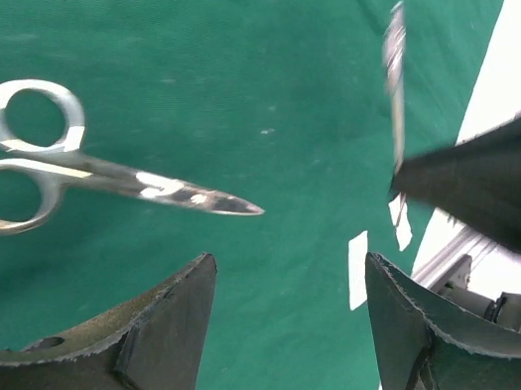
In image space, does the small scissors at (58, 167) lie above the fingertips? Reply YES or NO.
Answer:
YES
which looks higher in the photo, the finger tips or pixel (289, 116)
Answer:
pixel (289, 116)
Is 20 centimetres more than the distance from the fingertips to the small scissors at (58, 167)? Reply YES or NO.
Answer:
YES
